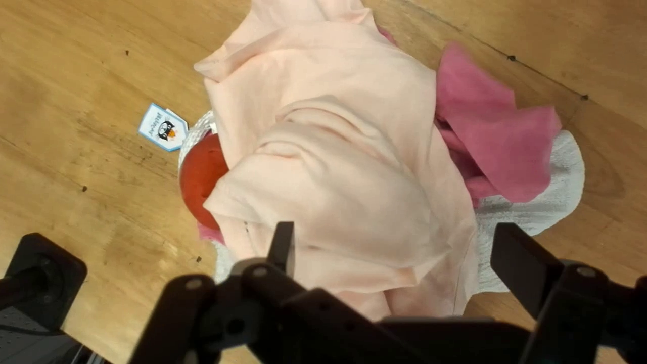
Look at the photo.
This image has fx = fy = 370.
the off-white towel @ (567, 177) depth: 28.8 cm
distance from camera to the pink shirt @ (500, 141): 23.7 cm
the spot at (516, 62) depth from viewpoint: 31.5 cm
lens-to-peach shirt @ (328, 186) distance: 20.3 cm
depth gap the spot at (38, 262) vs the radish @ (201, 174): 9.5 cm
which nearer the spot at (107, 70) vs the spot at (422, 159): the spot at (422, 159)
